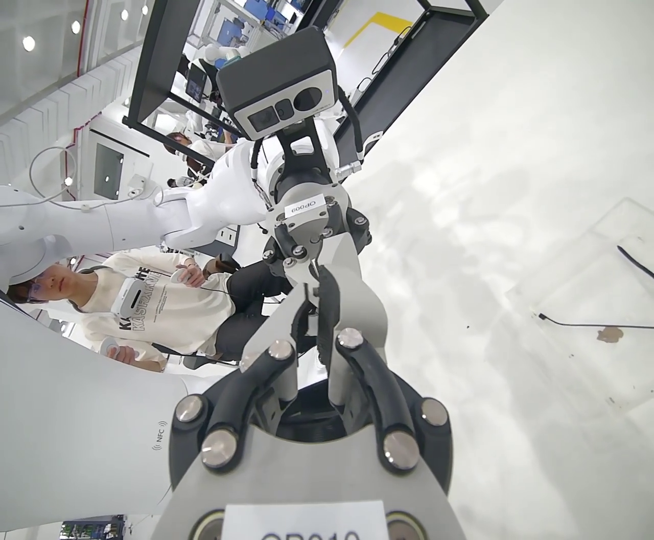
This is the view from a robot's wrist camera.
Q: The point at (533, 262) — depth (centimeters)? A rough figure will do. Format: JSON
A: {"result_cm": 20}
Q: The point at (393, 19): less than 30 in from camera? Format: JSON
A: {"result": false}
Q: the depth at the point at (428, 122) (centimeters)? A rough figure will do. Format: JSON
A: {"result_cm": 34}
